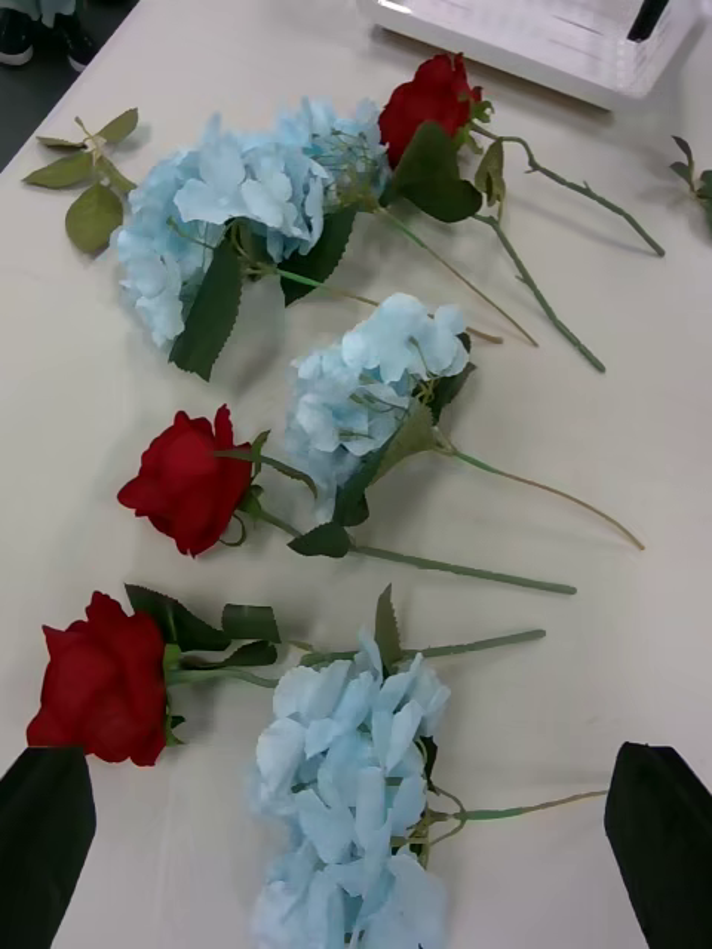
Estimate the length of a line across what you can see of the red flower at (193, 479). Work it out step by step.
True size ≈ 7.8 cm
Opposite edges: (155, 527), (232, 434)
Size in the image = √((232 - 155)² + (527 - 434)²) = 121 px
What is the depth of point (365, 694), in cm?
27.5
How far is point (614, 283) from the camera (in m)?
0.564
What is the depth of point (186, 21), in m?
0.607
